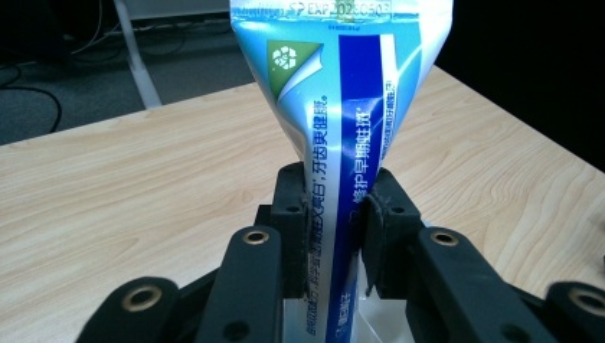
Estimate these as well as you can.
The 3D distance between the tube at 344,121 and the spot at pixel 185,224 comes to 24.9 cm.
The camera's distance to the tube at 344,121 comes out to 7.4 cm.
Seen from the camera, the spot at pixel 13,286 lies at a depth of 23.3 cm.
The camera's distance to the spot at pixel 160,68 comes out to 148.3 cm.
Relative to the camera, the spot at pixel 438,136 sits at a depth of 41.5 cm.
